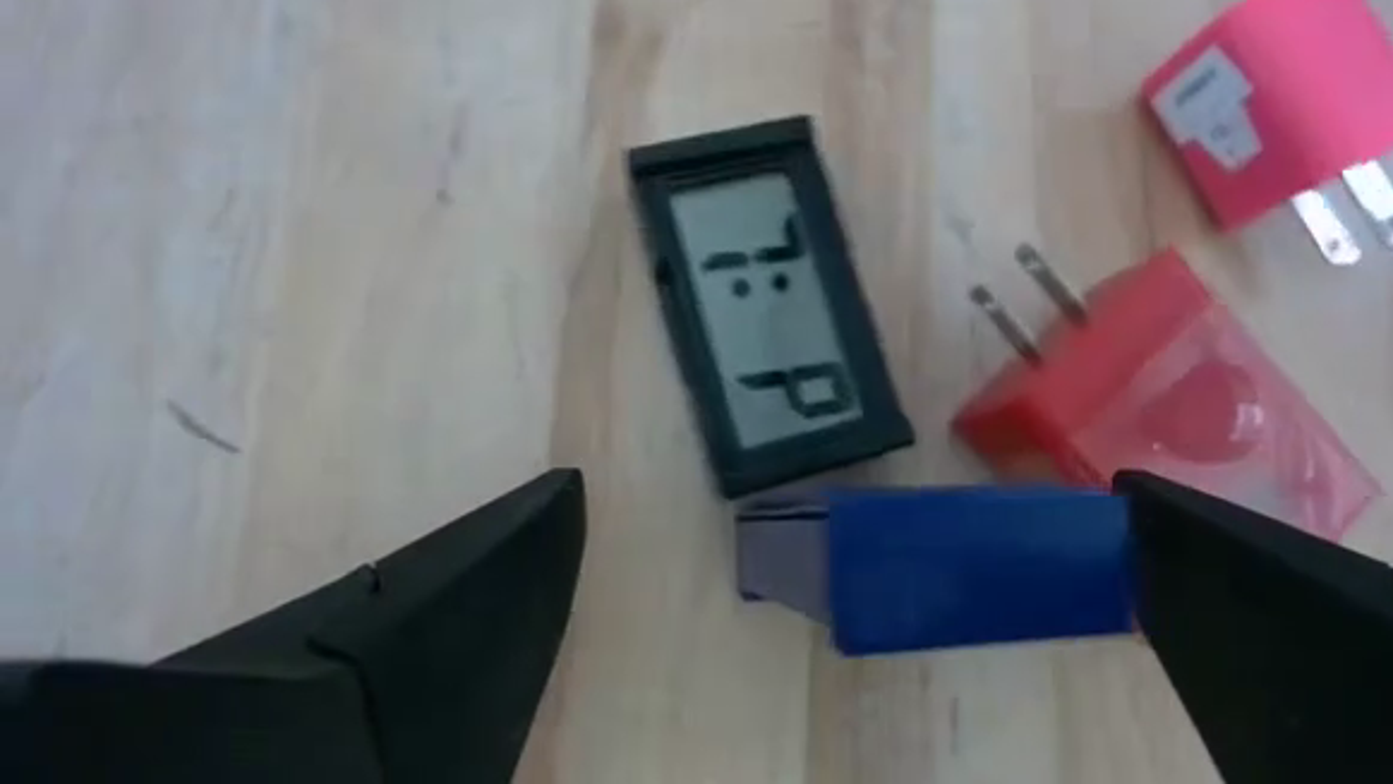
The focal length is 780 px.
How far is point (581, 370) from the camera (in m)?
0.142
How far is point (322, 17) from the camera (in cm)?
14.7
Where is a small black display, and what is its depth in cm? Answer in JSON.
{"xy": [766, 372], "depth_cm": 13.4}
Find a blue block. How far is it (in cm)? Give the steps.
Pixel: (974, 567)
Edge pixels: (932, 488), (935, 648)
Span in the image = √((935 - 932)² + (648 - 488)²) = 160 px
Real span ≈ 1.6 cm
Depth = focal length · real span / span in the image = 780 · 1.6 / 160 = 7.8 cm
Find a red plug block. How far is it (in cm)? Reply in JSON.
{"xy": [1171, 401], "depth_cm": 13.4}
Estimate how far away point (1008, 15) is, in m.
0.178
